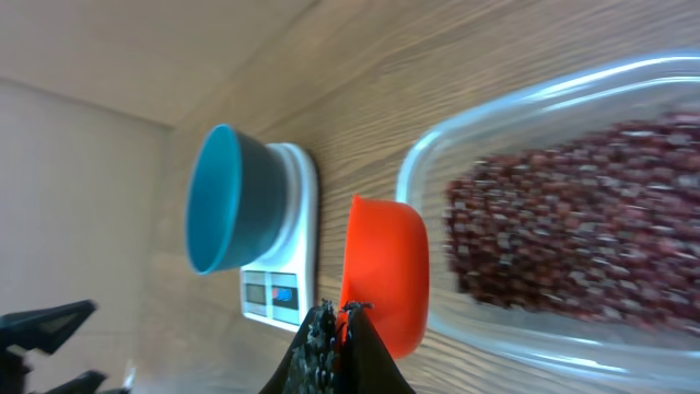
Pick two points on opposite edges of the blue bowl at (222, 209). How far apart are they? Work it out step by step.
Actual size ≈ 13.7 cm
Opposite edges: (226, 269), (246, 136)
Size in the image = √((246 - 226)² + (269 - 136)²) = 134 px
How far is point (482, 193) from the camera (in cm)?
21.6
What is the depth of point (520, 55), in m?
0.25
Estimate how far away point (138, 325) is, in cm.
101.9
